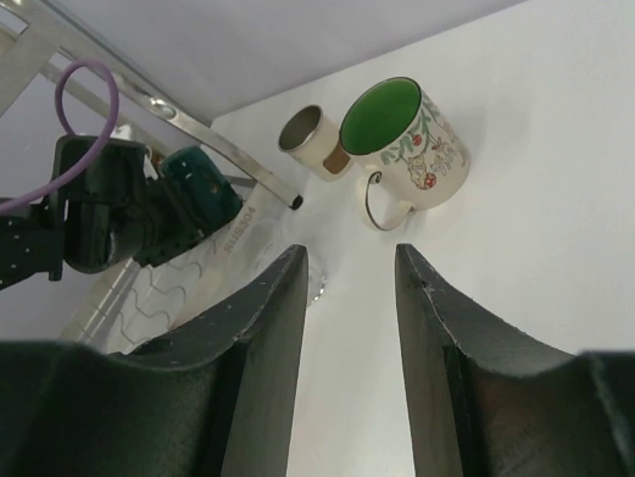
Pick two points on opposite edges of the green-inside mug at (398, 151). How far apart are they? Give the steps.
Physical span ≈ 14.3 cm
Edges: (367, 92), (427, 207)
Span in pixels = √((427 − 367)² + (207 − 92)²) = 130 px
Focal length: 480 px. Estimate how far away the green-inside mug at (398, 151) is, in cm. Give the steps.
Distance from the camera = focal length × physical span / span in pixels = 480 × 14.3 / 130 = 52.8 cm
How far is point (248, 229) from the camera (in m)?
0.619
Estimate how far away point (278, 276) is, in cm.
11.2
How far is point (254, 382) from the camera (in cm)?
7.2
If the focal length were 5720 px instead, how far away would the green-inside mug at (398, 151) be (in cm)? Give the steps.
Distance from the camera = focal length × physical span / span in pixels = 5720 × 14.3 / 130 = 629.2 cm
